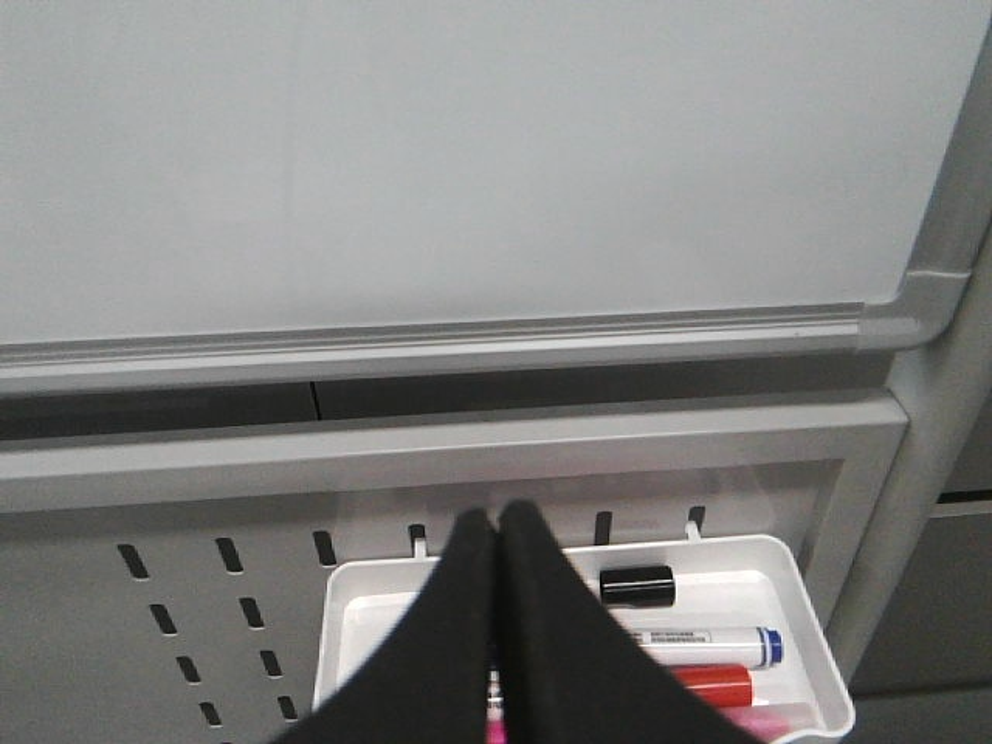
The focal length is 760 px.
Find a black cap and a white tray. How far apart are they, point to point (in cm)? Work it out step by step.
Black cap: at (639, 585), depth ≈ 32.9 cm
White tray: at (732, 580), depth ≈ 33.3 cm
Gap across the image ≈ 4.1 cm
Depth gap = 33.3 - 32.9 = 0.4 cm
Total distance = √(gap across the image² + depth gap²) = √(4.1² + 0.4²) = 4.1 cm
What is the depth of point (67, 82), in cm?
19.5
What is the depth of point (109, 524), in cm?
30.5
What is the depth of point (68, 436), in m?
0.275
